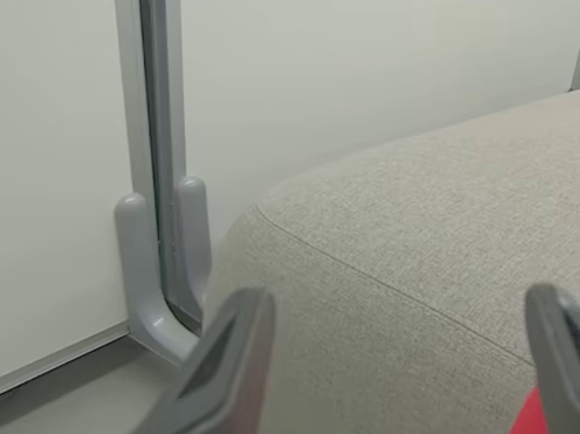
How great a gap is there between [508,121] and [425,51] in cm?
40.5

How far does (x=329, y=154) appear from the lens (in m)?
1.018

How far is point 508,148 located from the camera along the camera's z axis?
62.0cm

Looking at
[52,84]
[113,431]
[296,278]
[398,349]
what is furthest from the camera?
[113,431]

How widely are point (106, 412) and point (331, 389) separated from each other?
447mm

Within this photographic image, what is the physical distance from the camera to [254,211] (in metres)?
0.584

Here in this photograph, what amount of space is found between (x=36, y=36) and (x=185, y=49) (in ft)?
0.542

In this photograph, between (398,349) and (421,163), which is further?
(421,163)

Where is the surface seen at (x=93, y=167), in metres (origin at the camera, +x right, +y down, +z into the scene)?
(-0.204, -0.052, 0.771)

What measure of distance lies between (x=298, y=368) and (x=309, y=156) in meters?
0.528

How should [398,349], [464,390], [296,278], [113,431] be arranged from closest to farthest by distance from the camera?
1. [464,390]
2. [398,349]
3. [296,278]
4. [113,431]

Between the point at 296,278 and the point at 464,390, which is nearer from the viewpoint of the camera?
the point at 464,390

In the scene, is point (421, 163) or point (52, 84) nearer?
point (421, 163)

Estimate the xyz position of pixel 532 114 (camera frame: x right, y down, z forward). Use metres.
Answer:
(0.284, -0.122, 0.758)

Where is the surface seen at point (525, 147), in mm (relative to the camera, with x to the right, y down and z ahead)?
(224, -68, 617)

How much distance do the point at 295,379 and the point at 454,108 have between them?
2.710 feet

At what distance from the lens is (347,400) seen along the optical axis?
469mm

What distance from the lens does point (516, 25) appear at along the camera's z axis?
1.242 meters

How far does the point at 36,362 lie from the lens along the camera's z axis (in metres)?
0.805

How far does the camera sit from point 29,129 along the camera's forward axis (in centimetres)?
70.7

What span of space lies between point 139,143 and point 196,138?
0.252 feet

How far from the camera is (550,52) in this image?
4.510ft

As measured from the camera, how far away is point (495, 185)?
53.7 centimetres
